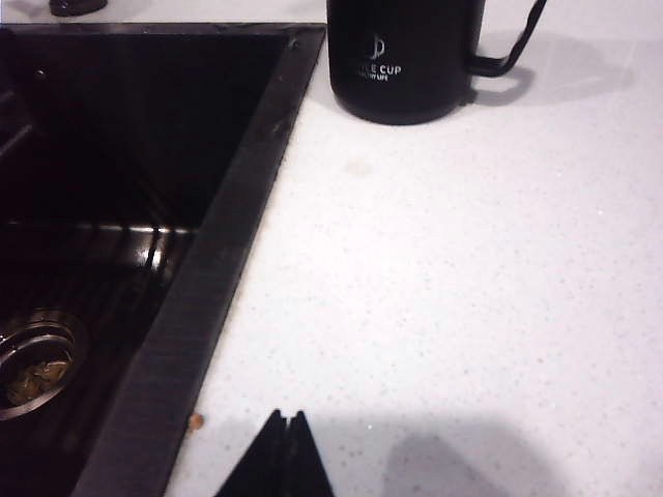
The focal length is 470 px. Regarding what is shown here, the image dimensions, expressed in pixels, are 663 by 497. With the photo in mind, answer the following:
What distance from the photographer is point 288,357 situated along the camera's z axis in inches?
6.36

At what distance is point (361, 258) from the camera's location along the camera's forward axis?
0.19m

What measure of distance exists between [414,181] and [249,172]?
8.2 cm

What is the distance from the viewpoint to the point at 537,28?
35.6cm

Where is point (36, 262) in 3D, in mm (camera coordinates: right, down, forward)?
(-309, 16, 486)

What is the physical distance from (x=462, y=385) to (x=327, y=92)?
0.691ft

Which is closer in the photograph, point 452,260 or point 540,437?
point 540,437

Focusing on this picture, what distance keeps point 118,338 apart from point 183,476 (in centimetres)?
31.9

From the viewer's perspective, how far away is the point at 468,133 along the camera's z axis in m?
0.26

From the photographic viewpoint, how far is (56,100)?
0.41 m

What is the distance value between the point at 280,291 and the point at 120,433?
0.07 metres

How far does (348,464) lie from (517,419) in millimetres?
53

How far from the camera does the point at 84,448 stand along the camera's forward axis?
0.34 meters

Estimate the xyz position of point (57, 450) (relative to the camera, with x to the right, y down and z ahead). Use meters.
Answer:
(-0.205, 0.149, 0.345)

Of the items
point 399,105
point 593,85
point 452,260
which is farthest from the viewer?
point 593,85

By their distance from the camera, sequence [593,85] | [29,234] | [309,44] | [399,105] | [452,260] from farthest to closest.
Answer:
[29,234]
[309,44]
[593,85]
[399,105]
[452,260]

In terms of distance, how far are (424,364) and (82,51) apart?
14.68 inches

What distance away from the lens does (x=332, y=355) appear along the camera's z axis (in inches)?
6.37

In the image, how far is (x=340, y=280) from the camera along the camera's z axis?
0.19 meters

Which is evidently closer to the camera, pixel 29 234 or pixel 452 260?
pixel 452 260

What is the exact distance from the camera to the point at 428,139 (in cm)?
25.5

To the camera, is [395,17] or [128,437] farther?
[395,17]

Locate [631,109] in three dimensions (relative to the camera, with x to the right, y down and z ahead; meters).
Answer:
(0.166, -0.078, 0.267)
